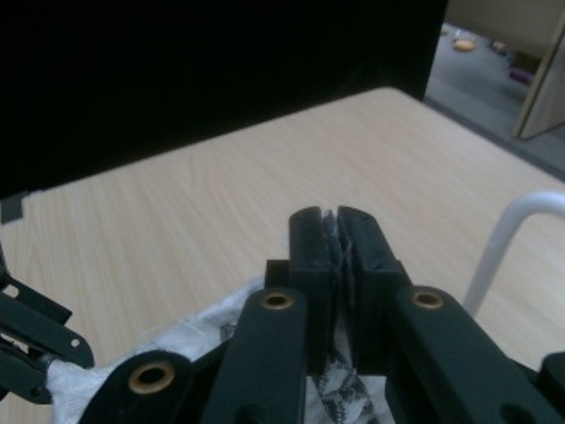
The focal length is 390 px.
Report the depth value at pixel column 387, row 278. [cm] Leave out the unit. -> 7
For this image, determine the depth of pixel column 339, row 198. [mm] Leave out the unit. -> 415
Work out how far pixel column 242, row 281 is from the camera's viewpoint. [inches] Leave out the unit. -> 13
